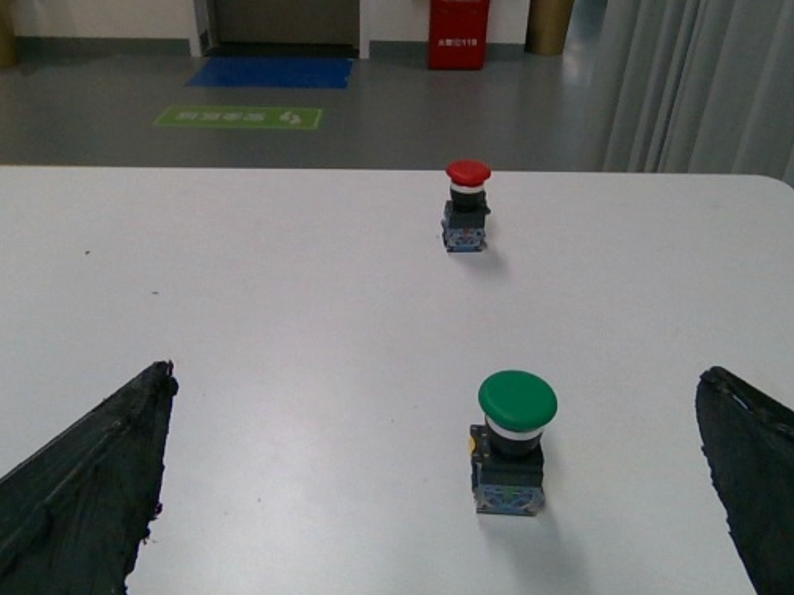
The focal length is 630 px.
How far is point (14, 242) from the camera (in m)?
0.575
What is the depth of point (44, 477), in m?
0.071
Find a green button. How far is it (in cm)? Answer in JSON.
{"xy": [518, 400], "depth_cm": 29.4}
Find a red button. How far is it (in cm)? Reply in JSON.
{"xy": [469, 172], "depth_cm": 53.1}
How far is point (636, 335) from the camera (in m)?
0.463
